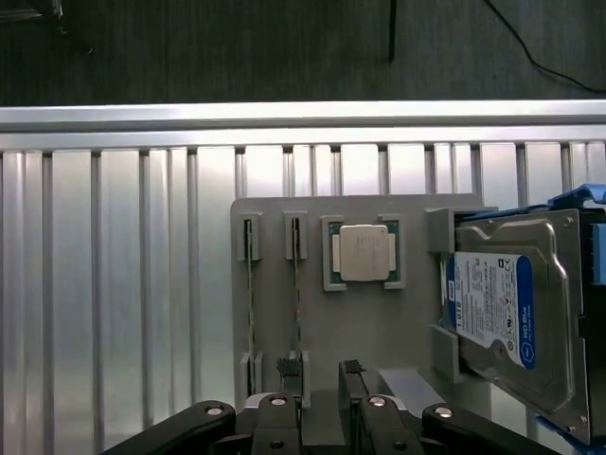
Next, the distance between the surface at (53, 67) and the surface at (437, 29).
Roughly 48.3 inches

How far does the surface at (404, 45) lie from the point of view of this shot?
Roughly 47.4 inches

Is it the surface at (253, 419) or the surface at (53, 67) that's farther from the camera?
The surface at (53, 67)

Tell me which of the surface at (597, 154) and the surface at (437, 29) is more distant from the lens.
The surface at (437, 29)

